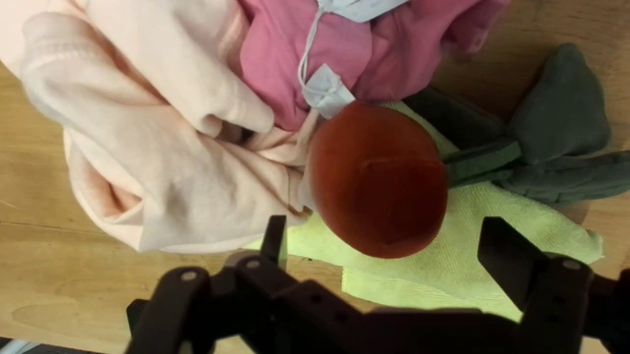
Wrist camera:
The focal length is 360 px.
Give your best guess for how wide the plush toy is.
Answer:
approx. 7 cm
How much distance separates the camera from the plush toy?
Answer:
approx. 16 cm
